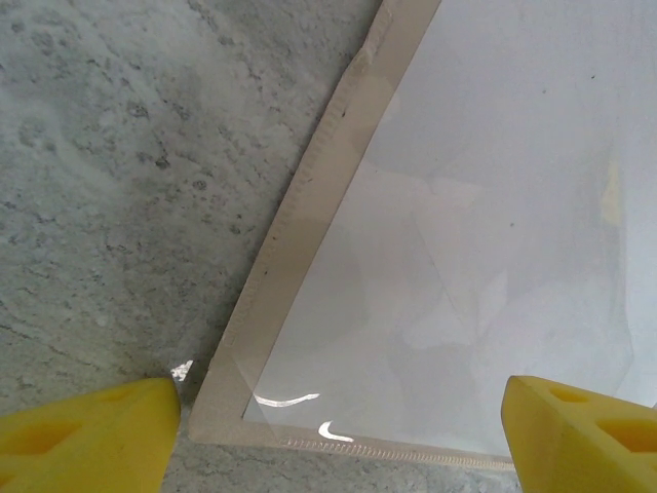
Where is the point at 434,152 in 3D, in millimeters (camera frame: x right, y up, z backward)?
(27, 25, -106)

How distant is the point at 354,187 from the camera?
0.098 m

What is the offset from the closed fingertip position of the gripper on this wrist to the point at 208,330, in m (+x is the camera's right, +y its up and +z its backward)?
(-0.030, 0.016, 0.001)

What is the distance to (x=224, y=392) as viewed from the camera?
0.323 ft

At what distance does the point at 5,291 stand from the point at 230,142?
0.163ft

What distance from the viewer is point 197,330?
91 millimetres

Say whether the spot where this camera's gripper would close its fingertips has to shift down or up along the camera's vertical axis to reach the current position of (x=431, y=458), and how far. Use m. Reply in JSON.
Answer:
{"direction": "down", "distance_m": 0.041}

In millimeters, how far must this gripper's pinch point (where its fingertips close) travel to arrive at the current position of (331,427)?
31

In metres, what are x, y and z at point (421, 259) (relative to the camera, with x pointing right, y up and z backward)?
(0.025, -0.003, -0.114)

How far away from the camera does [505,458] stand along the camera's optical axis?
0.546 feet

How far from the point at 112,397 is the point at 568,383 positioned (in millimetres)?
175

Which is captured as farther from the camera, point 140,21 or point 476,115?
point 476,115

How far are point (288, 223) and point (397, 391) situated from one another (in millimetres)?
68

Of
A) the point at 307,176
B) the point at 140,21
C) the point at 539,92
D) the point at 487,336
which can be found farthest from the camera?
the point at 487,336

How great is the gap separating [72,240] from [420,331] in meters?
0.093

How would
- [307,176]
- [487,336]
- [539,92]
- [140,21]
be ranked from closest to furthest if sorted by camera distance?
[140,21]
[307,176]
[539,92]
[487,336]

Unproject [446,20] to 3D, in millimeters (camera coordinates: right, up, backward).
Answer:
(27, 55, -97)

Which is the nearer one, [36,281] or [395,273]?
[36,281]

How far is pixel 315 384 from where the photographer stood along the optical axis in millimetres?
111

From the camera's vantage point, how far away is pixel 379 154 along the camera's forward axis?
0.099 metres

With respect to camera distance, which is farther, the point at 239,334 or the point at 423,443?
the point at 423,443

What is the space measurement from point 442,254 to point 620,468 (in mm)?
69

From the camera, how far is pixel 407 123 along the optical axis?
0.100 metres

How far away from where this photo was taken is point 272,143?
3.42 inches

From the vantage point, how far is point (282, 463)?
0.113 m

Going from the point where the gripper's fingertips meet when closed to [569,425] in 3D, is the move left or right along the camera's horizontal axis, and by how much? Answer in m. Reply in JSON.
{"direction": "right", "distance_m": 0.038}
